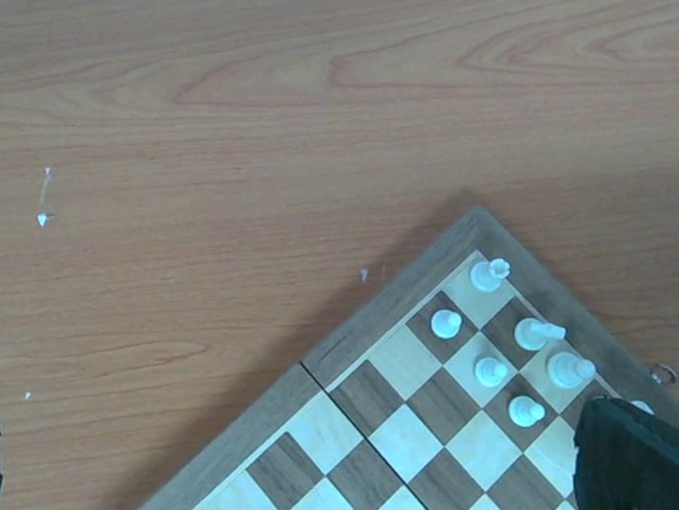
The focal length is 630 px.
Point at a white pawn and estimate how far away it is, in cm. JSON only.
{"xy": [486, 274], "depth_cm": 36.1}
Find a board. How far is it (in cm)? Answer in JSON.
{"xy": [379, 474], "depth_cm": 33.0}
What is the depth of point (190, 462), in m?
0.331
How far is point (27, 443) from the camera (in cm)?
35.6
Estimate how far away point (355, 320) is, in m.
0.354
